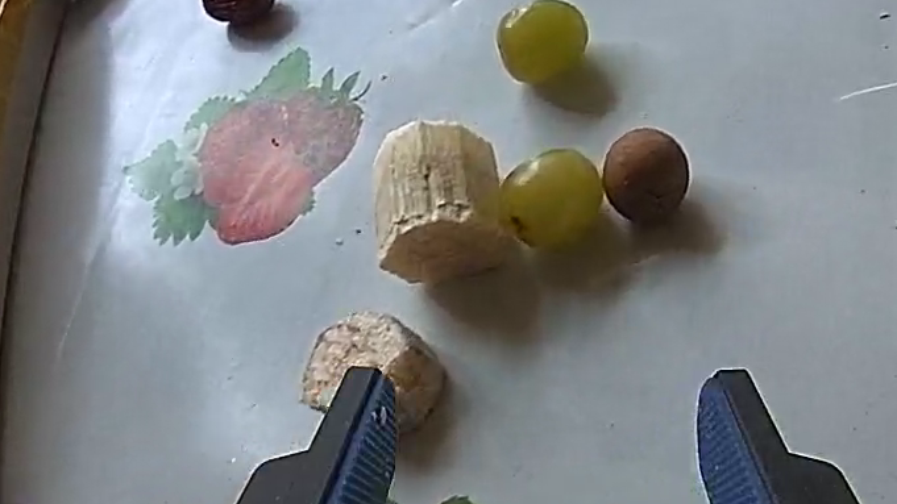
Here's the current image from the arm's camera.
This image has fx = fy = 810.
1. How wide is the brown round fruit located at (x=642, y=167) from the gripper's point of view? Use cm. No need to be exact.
2 centimetres
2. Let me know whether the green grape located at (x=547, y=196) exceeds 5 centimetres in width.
no
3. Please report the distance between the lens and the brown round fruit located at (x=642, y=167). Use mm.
192 millimetres
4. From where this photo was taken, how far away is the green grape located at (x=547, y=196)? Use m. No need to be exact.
0.19 metres
